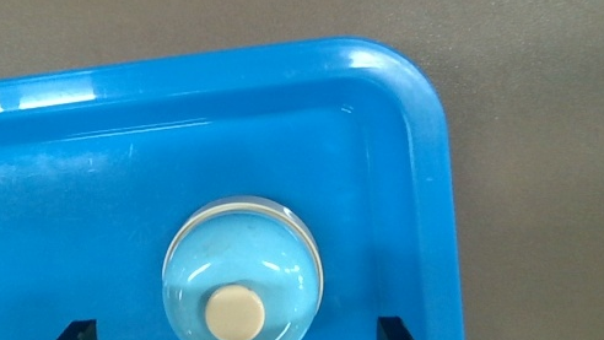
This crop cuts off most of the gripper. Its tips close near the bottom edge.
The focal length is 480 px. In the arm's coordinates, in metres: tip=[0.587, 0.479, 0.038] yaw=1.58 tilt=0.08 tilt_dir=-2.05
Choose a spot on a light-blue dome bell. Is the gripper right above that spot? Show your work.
Light-blue dome bell: pixel (240, 275)
Spot straight below the gripper: (236, 326)
Error right in the picture ≈ 0.001 m
Error up in the picture ≈ 0.018 m
Picture right, in the arm's axes = (cos(yaw), sin(yaw)) = (cos(1.58), sin(1.58)) = (-0.009, 1.000)
Picture up, in the arm's axes = (-sin(yaw), cos(yaw)) = (-1.000, -0.009)
Move = error right * picture right + error up * picture up = 0.001 * (-0.009, 1.000) + 0.018 * (-1.000, -0.009) = (-0.018, 0.001) m
Goal = tip + move = (0.587, 0.479) + (-0.018, 0.001) = (0.569, 0.480) m
Distance to move = sqrt((-0.018)^2 + 0.001^2) = 0.018 m
Lined up (within 0.02 m)? 0.018 < 0.02, so yes
